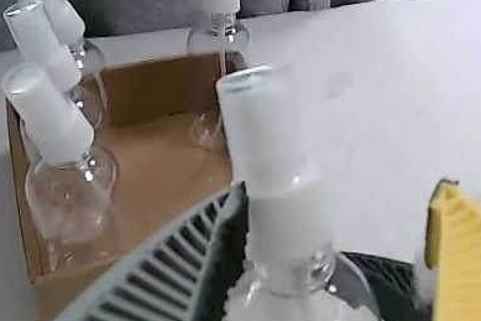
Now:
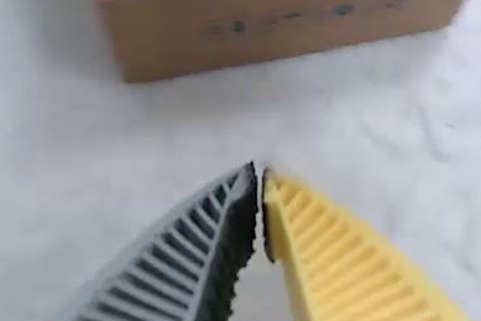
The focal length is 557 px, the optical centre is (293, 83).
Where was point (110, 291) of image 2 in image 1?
on the gripper
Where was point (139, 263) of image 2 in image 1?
on the gripper
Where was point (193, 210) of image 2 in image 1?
on the gripper
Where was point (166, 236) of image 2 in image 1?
on the gripper
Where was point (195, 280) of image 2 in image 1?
on the gripper
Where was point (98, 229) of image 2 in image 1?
out of view
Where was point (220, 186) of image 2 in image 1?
on the gripper
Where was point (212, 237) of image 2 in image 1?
on the gripper
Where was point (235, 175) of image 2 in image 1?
on the gripper
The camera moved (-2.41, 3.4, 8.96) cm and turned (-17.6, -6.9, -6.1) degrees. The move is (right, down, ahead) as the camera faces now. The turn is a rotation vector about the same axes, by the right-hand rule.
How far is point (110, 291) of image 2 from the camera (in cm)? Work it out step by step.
In image 1: it moves with the camera, so can't triangulate
Depth by eye ≈ 9.1 cm
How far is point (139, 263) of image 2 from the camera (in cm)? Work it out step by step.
In image 1: it moves with the camera, so can't triangulate
Depth by eye ≈ 9.7 cm
